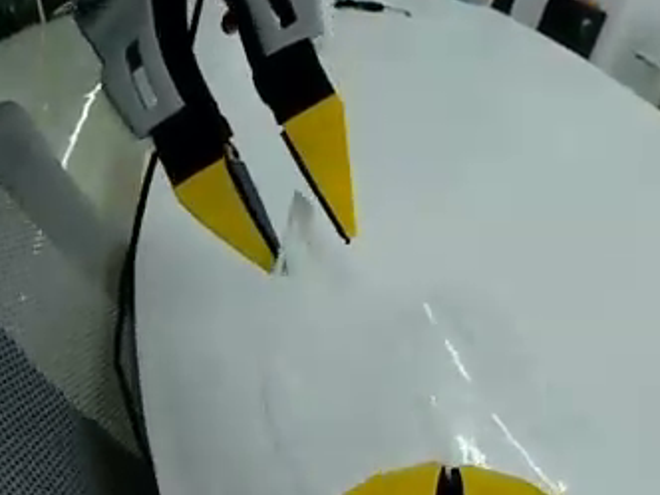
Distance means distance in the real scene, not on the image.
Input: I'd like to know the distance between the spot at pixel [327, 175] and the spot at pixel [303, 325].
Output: The straight-line distance between the spot at pixel [327, 175] and the spot at pixel [303, 325] is 155 mm.
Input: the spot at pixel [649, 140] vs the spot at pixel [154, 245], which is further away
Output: Checking the spot at pixel [649, 140] against the spot at pixel [154, 245], the farther from the camera turns out to be the spot at pixel [649, 140].
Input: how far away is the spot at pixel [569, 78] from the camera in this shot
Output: Measured from the camera, the spot at pixel [569, 78] is 851 mm away.
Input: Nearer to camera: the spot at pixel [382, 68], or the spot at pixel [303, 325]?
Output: Between the spot at pixel [382, 68] and the spot at pixel [303, 325], the one more in the foreground is the spot at pixel [303, 325].
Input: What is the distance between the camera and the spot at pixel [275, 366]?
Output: The z-distance from the camera to the spot at pixel [275, 366] is 256 mm.
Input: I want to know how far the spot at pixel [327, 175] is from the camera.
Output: The camera's distance to the spot at pixel [327, 175] comes out to 147 mm.
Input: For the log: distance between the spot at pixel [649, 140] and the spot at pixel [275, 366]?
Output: The Euclidean distance from the spot at pixel [649, 140] to the spot at pixel [275, 366] measures 838 mm.
